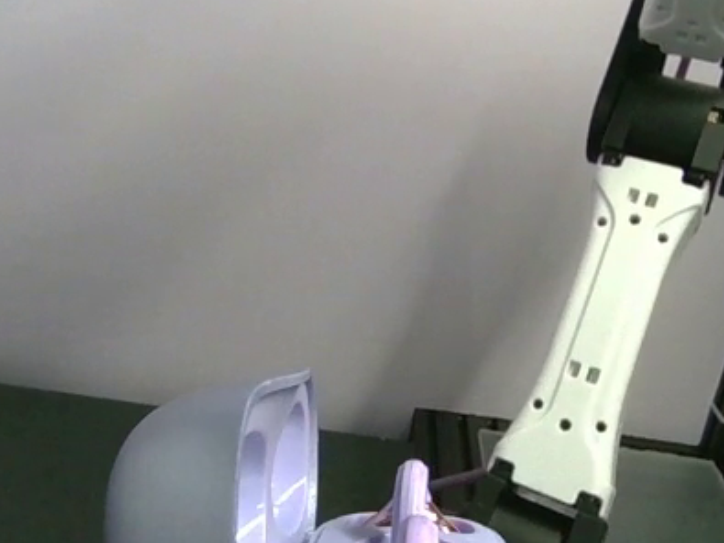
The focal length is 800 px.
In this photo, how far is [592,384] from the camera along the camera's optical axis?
416 millimetres

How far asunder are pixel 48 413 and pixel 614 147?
0.515m

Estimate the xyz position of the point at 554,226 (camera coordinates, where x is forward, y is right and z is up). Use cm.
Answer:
(69.8, 17.1, 4.0)

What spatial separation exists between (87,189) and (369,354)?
0.291 m

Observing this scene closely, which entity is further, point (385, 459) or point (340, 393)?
point (340, 393)

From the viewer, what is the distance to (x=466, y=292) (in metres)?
0.723

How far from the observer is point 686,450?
2.513 ft

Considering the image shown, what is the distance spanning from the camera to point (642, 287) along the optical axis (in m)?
0.422

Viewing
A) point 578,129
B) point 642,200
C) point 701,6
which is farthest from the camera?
point 578,129

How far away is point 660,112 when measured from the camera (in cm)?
43.8

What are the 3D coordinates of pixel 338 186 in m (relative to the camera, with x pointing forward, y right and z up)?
(0.693, -0.020, 0.074)

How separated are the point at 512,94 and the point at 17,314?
48.9 centimetres

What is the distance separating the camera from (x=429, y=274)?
717mm

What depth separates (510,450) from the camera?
420 millimetres

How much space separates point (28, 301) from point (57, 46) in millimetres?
234

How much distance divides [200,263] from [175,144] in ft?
0.357

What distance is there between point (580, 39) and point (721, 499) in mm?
420

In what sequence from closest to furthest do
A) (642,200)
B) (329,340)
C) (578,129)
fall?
(642,200)
(578,129)
(329,340)

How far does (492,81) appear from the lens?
2.150 feet

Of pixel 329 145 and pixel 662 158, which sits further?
pixel 329 145

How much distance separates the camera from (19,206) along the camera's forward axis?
0.713m

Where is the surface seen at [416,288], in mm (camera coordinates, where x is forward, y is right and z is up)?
(723, 50, -15)

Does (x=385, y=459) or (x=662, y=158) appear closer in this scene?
(x=662, y=158)
